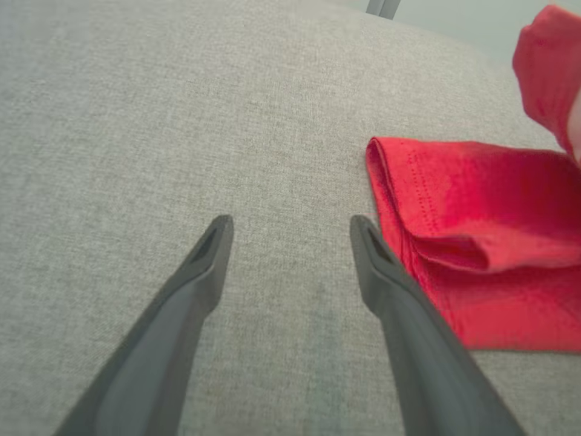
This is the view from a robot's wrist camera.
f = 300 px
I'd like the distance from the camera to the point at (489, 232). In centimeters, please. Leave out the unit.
13.8

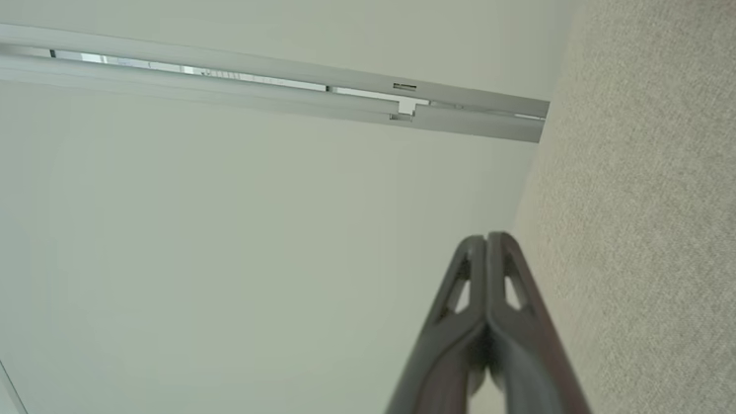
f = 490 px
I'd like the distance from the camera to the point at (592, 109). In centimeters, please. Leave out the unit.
29.9

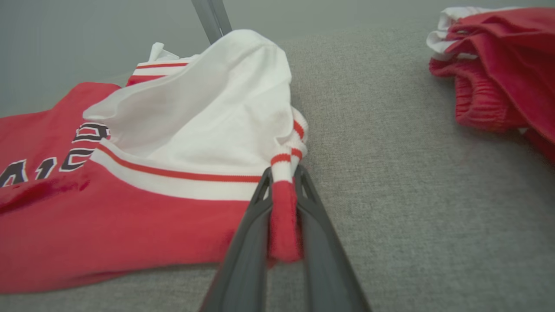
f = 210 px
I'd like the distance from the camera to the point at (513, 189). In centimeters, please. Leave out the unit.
10.2

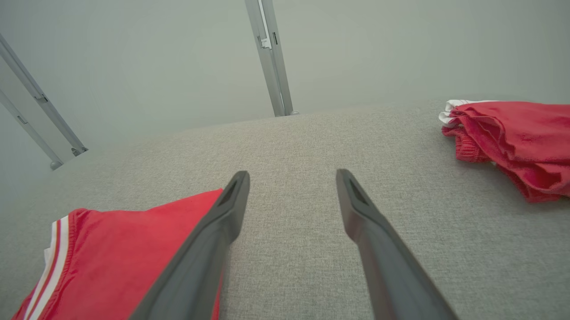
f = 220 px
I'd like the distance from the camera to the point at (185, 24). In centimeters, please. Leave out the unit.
68.7

